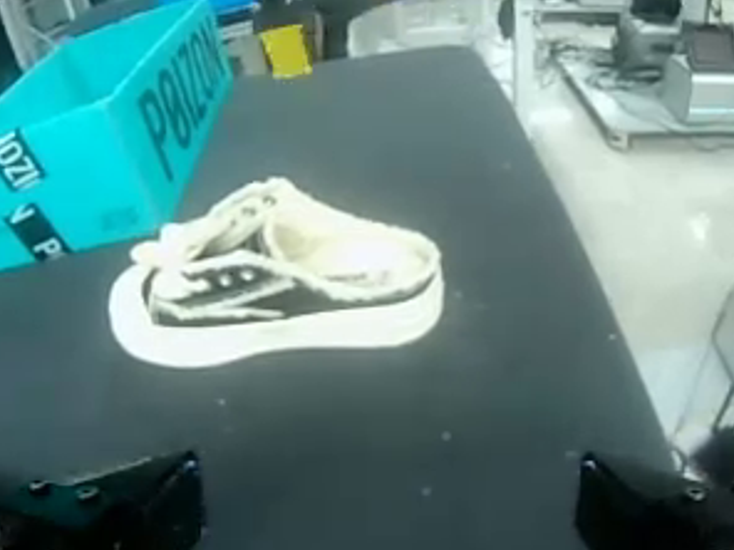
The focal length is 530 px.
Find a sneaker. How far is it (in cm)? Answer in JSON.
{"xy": [269, 273], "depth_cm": 31.9}
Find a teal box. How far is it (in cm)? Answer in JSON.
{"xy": [78, 162], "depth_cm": 43.6}
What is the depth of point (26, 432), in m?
0.35
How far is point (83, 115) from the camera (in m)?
0.40
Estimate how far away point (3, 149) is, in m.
0.41
